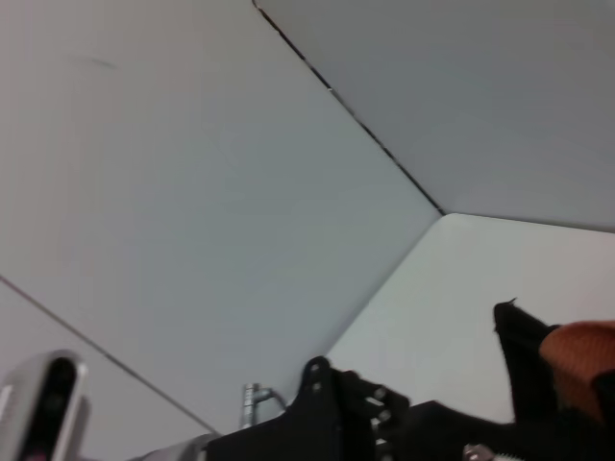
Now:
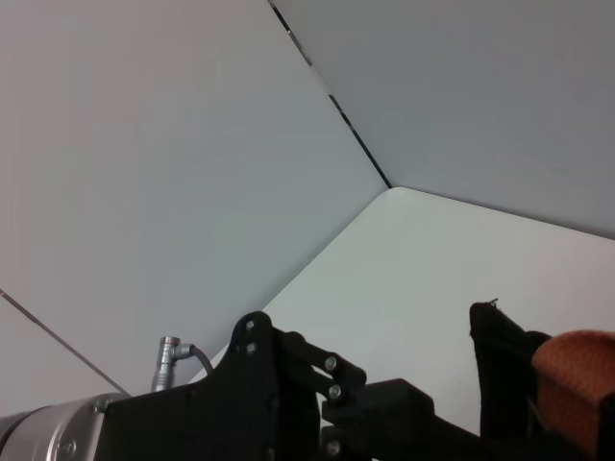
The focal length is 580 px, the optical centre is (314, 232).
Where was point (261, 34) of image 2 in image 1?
[305, 92]
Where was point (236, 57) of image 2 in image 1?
[285, 116]
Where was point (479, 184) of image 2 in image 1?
[527, 203]
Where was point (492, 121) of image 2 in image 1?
[526, 144]
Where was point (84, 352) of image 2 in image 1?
[177, 399]
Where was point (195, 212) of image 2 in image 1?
[263, 260]
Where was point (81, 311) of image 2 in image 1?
[171, 362]
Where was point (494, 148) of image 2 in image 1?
[533, 168]
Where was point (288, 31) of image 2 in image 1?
[329, 85]
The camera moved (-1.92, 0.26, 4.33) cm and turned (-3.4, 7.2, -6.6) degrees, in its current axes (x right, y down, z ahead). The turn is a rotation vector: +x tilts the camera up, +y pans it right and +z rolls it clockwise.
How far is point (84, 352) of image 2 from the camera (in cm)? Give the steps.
In image 1: (177, 399)
Lens distortion: small
With the camera's turn undone = (177, 399) rotated by (3.4, -7.2, 6.6) degrees = (83, 347)
Parallax in y = 347 - 352 = -5 px, too small to triangulate
Estimated depth: about 64.1 cm
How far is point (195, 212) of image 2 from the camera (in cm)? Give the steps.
In image 1: (263, 260)
Lens distortion: small
With the camera's turn undone = (263, 260) rotated by (3.4, -7.2, 6.6) degrees = (188, 215)
Parallax in x = 188 - 195 = -7 px, too small to triangulate
Estimated depth: about 66.7 cm
